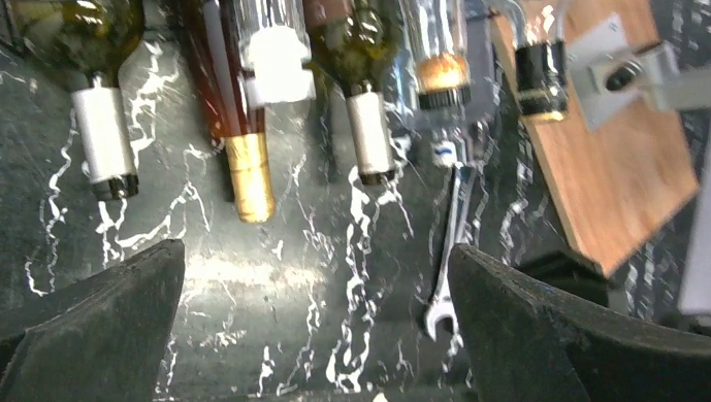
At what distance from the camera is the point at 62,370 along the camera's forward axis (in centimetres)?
7.7

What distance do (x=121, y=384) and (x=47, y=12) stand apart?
232 mm

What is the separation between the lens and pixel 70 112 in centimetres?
30.1

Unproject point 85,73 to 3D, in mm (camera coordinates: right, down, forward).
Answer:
(-162, -76, 253)

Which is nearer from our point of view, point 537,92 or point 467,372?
point 537,92

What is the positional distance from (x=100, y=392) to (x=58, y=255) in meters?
0.27

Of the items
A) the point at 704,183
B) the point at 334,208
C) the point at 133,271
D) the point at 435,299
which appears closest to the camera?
the point at 133,271

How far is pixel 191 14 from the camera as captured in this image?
0.29 metres

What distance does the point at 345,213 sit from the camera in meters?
0.41

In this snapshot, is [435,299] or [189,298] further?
[435,299]

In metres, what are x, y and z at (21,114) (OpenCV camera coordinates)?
(-0.230, -0.059, 0.287)

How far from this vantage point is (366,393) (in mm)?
449

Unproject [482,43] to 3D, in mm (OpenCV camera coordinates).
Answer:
(102, -127, 368)

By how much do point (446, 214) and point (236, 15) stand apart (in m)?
0.31

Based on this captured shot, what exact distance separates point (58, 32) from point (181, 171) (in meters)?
0.13

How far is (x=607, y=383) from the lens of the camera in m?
0.07

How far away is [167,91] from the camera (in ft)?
1.08

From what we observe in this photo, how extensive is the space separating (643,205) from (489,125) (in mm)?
259

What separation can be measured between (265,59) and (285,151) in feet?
0.58

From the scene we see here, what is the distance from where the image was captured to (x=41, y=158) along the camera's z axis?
0.29m

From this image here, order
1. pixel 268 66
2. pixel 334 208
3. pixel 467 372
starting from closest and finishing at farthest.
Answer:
pixel 268 66
pixel 334 208
pixel 467 372

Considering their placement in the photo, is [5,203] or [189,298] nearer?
[5,203]

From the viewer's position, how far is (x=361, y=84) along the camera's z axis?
0.33 meters
